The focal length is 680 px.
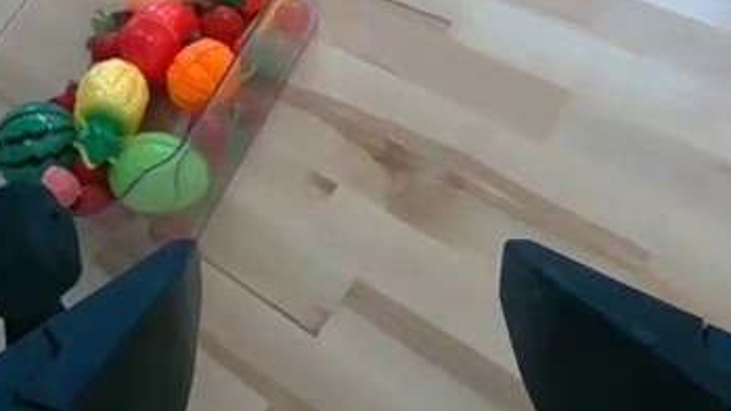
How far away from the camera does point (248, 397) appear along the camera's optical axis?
39.3cm

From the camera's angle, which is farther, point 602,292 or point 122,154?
point 122,154

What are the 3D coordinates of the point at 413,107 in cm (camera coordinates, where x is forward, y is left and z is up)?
(45.7, -3.1, 6.5)

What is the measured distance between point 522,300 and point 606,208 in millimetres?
332

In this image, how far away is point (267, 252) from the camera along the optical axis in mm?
428

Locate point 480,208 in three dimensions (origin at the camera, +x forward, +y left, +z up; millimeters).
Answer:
(423, -69, -1)

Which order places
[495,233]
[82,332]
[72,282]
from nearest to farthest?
[82,332] → [72,282] → [495,233]

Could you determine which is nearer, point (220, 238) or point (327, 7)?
point (220, 238)

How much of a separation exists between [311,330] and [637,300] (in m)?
0.33

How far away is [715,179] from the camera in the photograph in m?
0.41

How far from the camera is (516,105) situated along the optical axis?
0.45m

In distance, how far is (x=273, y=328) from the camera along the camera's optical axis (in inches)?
16.06

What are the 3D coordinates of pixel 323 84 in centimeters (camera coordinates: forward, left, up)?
(47.3, 3.0, 8.4)

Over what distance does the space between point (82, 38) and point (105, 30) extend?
0.03 m

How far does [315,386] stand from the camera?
0.39 meters

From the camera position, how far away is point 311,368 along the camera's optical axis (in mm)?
396

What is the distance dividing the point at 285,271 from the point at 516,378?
0.14 m

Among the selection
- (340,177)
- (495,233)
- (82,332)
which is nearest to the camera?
(82,332)

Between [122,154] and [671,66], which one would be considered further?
[671,66]

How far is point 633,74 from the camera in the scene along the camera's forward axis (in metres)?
0.45

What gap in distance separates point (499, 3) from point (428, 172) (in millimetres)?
141

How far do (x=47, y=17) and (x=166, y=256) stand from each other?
1.709 ft

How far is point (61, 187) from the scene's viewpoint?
15.85 inches
